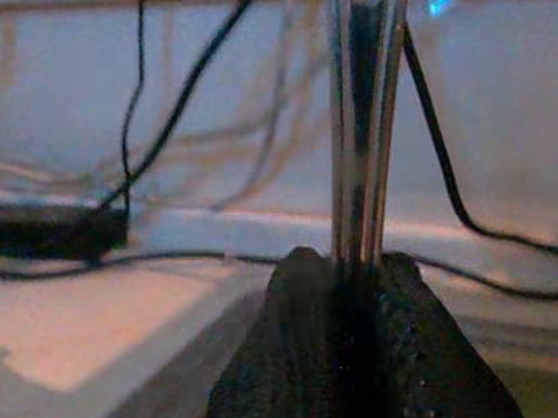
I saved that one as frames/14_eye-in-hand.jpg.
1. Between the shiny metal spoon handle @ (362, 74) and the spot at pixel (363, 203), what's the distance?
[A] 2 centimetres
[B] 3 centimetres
A
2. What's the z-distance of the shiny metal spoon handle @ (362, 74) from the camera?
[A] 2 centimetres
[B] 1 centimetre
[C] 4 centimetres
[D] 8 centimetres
D
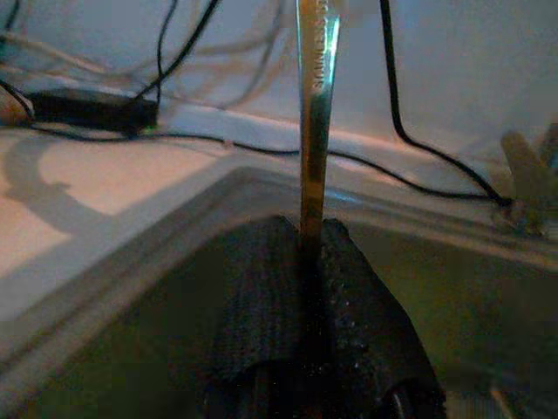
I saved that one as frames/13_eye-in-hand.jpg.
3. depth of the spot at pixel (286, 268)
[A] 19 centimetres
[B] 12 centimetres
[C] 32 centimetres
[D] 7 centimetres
D
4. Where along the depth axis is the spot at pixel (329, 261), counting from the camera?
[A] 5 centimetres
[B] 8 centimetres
B
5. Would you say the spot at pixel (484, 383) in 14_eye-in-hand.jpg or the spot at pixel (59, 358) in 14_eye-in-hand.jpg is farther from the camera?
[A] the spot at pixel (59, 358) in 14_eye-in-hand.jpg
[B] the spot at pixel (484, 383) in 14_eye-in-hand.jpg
A
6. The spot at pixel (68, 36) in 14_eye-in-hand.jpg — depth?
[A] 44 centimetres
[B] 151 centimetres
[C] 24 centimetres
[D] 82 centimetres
A
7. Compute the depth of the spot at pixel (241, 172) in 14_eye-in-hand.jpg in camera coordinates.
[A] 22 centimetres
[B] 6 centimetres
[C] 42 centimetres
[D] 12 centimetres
C
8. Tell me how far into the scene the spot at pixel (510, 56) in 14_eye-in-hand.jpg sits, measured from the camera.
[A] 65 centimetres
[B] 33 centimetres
B
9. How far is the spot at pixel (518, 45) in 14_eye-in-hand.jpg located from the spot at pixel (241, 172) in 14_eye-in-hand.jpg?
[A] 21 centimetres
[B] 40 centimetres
A
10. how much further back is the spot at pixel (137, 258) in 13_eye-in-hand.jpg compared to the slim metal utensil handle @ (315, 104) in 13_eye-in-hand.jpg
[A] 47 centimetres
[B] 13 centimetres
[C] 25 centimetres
B
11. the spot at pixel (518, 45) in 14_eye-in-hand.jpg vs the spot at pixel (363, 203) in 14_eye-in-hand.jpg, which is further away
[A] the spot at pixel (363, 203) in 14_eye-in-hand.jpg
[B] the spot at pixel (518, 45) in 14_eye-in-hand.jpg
B
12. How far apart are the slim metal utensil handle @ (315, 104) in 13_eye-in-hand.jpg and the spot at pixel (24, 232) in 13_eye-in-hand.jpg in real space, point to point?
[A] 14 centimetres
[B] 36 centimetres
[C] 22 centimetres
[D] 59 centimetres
C
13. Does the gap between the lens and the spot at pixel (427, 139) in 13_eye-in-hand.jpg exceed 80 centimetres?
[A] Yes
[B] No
B
